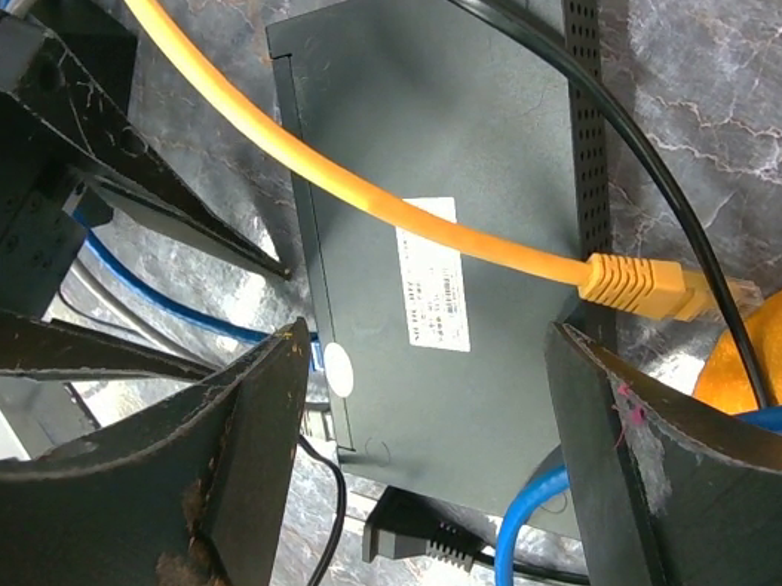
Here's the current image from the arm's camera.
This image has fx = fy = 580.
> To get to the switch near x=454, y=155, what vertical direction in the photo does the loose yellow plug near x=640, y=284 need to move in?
Up
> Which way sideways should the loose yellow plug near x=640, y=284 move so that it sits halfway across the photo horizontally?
Left
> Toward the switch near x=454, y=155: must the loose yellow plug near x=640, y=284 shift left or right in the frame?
Left
